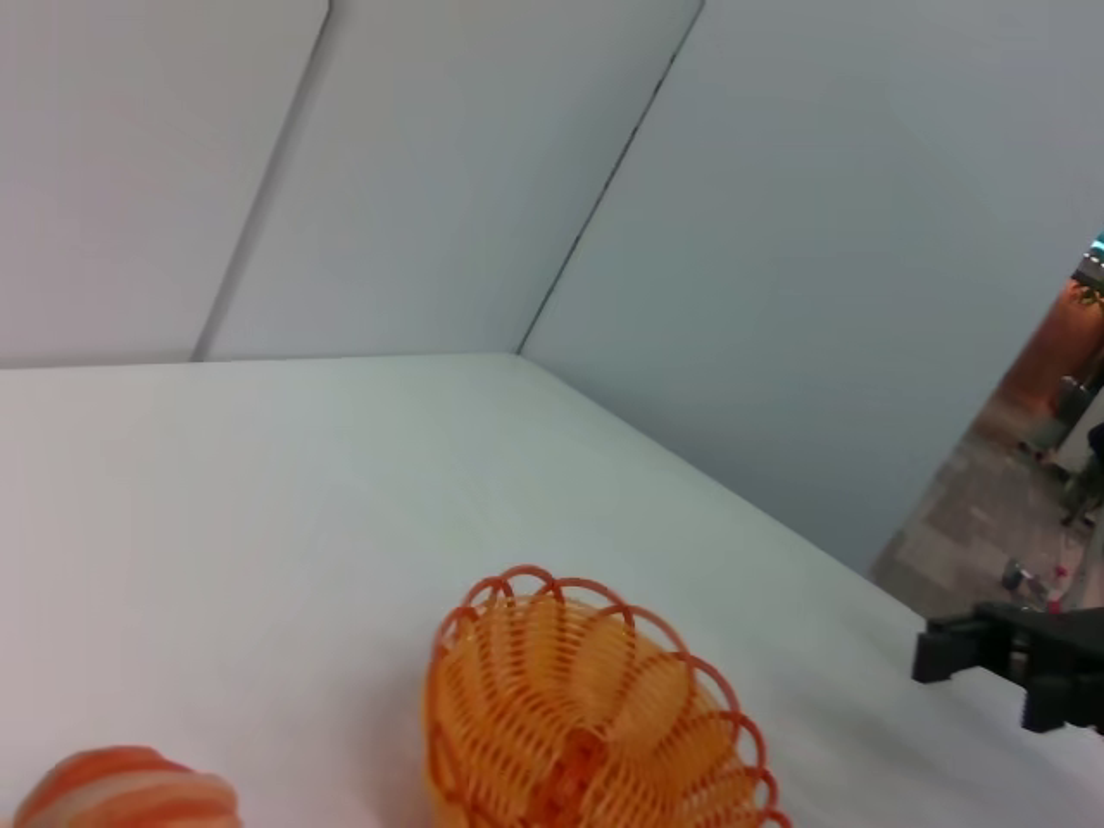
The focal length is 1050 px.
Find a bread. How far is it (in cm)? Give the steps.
Location: (121, 792)
Endpoints: (35, 786), (232, 786)
Apparent size = 232 − 35 = 197 px
Actual size ≈ 4.7 cm
Depth = focal length × actual size ÷ apparent size = 1050 × 4.7 ÷ 197 = 25.1 cm
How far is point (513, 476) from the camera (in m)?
0.688
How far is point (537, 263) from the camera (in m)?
0.886
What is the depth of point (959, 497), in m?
4.630
